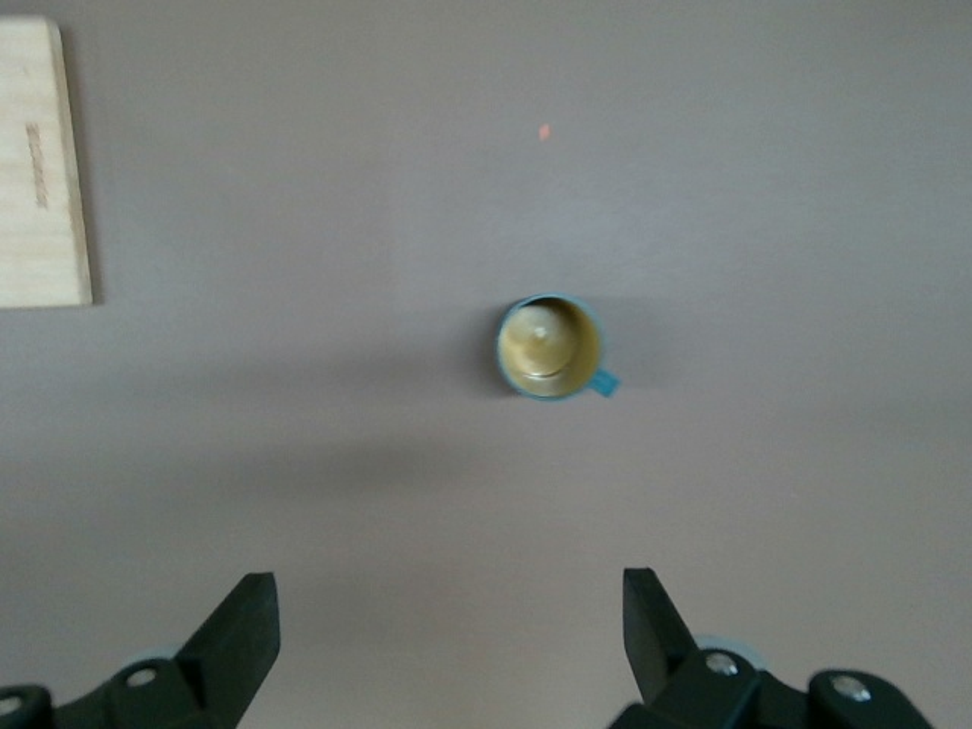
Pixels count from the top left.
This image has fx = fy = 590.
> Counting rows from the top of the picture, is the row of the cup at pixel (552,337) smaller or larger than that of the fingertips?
smaller
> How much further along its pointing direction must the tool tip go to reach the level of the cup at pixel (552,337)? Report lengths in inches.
15.1
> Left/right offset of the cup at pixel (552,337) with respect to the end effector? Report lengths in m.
right 0.072
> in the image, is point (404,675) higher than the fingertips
no
